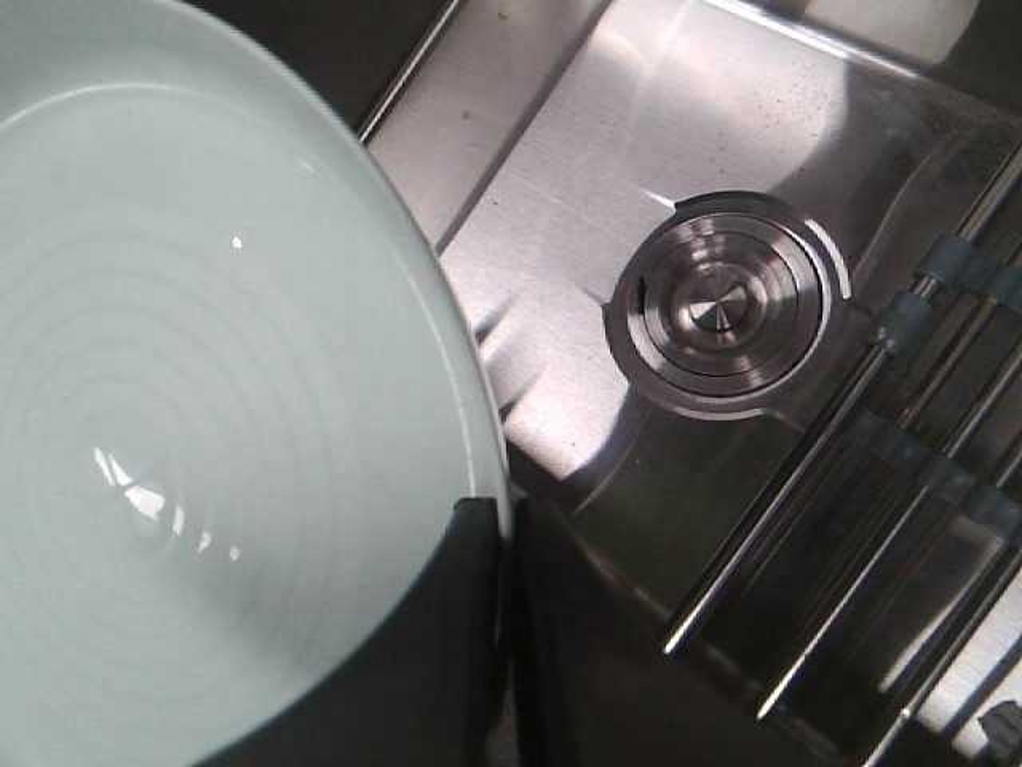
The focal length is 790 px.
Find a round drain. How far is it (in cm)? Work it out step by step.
Location: (722, 302)
Endpoints: (654, 402), (790, 206)
Size in pixels = sqrt((790 - 654)**2 + (402 - 206)**2) = 239 px
True size ~ 13.2 cm
Distance = focal length * true size / size in pixels = 790 * 13.2 / 239 = 43.6 cm
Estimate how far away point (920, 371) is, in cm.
38.3
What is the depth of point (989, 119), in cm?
40.9
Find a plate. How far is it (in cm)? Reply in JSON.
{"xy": [249, 424], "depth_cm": 14.3}
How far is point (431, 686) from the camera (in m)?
0.07
